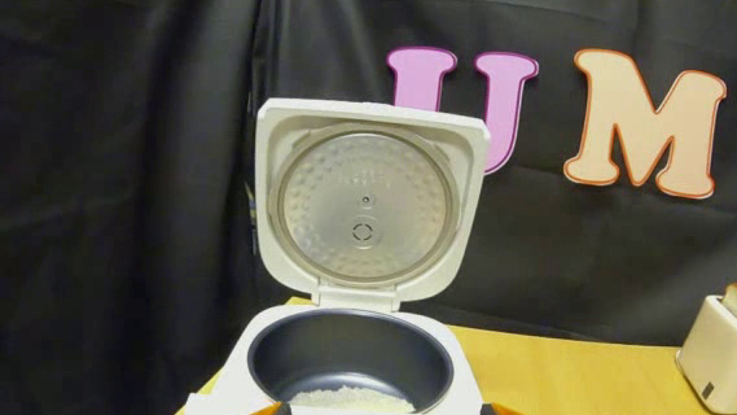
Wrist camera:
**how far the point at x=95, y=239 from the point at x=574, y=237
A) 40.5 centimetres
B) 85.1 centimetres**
B)

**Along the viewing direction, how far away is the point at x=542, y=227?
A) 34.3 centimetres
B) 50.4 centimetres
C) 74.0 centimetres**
C)

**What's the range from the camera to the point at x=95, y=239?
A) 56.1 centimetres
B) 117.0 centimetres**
A)

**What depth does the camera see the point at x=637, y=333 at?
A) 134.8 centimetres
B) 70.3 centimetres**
B)

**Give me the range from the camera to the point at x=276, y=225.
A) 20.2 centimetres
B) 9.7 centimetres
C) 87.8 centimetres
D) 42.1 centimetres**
D)

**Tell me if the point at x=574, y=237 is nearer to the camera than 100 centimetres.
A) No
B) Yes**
B)

